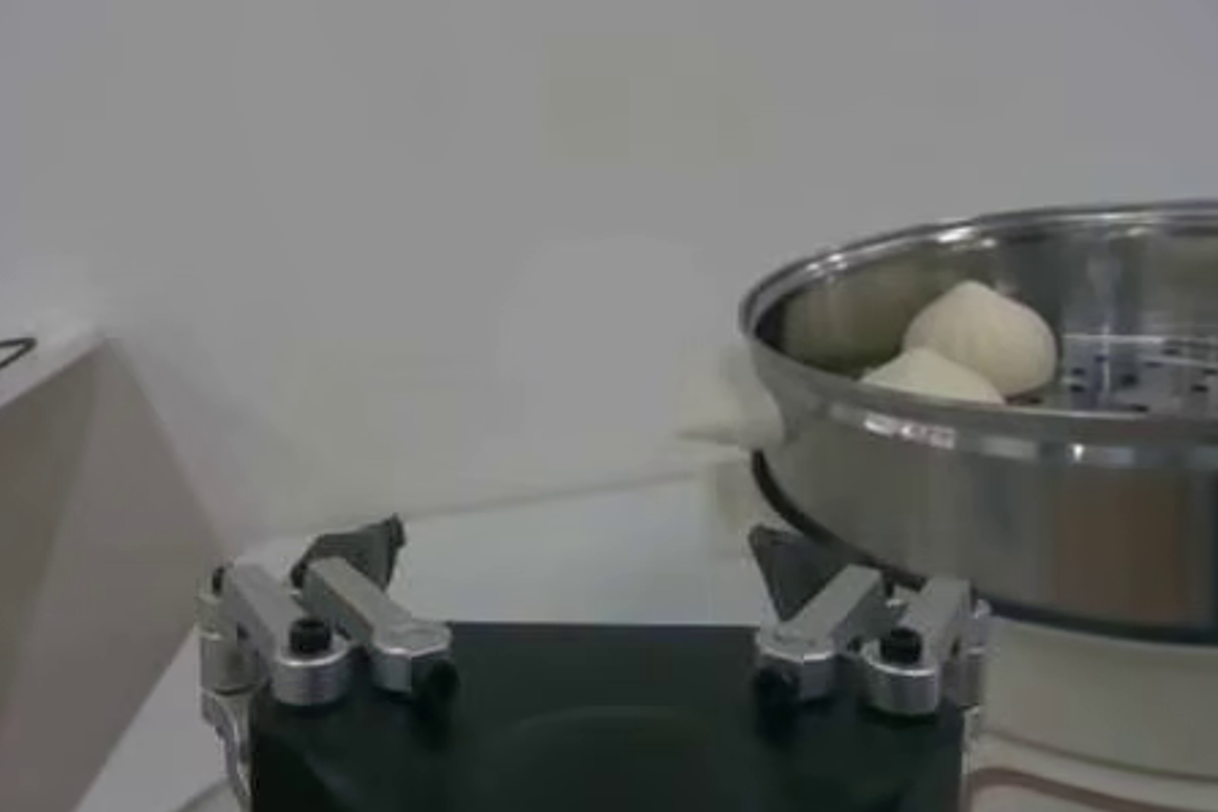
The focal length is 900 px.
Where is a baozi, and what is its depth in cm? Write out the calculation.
Pixel: (974, 325)
Edge pixels: (927, 307), (1055, 369)
Size in pixels = sqrt((1055 - 927)^2 + (369 - 307)^2) = 142 px
True size: about 7.3 cm
Depth = focal length * true size / size in pixels = 900 * 7.3 / 142 = 46.3 cm
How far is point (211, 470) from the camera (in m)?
0.72
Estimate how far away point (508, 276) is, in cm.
67.8
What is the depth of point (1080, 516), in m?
0.27
